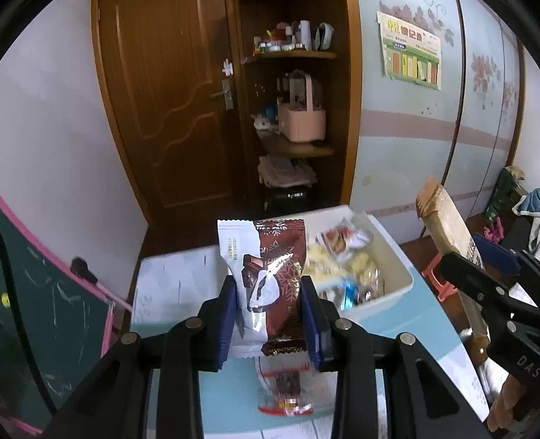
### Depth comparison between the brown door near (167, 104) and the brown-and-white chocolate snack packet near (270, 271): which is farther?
The brown door is more distant.

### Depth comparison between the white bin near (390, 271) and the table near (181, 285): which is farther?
The table is more distant.

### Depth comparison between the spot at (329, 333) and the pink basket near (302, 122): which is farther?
The pink basket near (302, 122) is more distant.

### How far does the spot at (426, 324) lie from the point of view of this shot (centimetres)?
Around 31.7 cm.

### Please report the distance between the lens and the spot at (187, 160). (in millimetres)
Its depth is about 1345 mm.

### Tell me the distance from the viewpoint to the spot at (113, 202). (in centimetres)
It's about 107.9 cm away.

